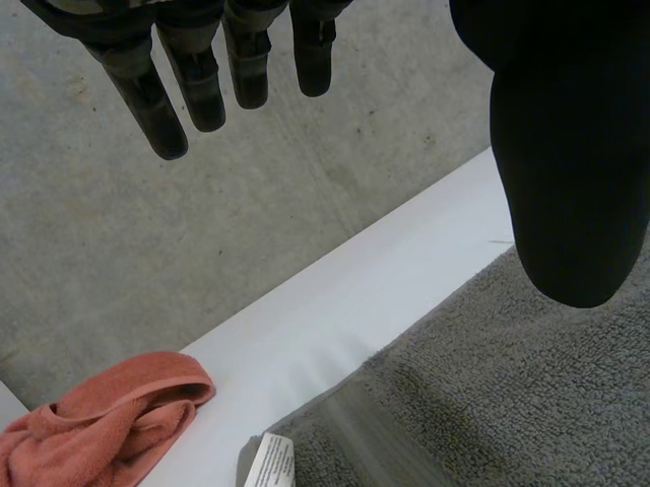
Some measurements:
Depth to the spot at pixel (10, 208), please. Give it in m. 0.560 m
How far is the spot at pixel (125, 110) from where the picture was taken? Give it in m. 0.586 m
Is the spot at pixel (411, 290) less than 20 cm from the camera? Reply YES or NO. NO
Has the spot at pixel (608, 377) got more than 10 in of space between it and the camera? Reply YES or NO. NO
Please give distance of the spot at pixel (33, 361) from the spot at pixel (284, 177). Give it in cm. 47.3 cm
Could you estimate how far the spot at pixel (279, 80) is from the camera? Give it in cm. 64.3 cm
